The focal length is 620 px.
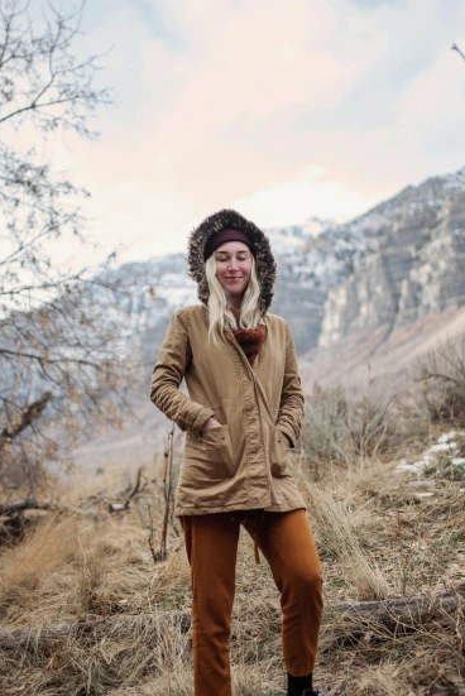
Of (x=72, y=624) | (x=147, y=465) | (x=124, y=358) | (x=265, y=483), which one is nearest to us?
(x=265, y=483)

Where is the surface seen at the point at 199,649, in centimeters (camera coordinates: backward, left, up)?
(-254, 14, -122)

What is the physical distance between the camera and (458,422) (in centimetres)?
754

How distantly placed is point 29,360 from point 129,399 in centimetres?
139

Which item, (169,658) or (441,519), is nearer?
(169,658)

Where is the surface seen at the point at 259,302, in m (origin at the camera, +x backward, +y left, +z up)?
(-2.95, -0.13, 0.22)

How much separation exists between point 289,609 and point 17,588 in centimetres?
357

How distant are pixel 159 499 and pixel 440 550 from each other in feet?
13.5

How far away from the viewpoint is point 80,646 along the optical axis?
12.9 ft

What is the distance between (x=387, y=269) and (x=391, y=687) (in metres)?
54.4

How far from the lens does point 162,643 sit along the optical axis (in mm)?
3640

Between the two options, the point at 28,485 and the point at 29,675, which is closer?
the point at 29,675

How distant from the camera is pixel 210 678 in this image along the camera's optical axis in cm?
252

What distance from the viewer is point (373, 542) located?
15.1 ft

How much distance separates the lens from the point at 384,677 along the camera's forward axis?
8.72 ft

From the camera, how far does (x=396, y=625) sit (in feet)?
10.7

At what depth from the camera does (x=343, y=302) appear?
59.3m

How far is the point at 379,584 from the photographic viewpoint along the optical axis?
3626mm

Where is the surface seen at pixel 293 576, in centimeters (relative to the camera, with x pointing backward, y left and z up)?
(-250, -25, -92)

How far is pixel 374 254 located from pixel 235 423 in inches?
2252

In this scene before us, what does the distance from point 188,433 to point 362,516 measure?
2907 millimetres

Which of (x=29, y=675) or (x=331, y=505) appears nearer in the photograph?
(x=29, y=675)

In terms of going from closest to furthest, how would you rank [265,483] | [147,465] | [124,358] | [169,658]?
[265,483]
[169,658]
[124,358]
[147,465]
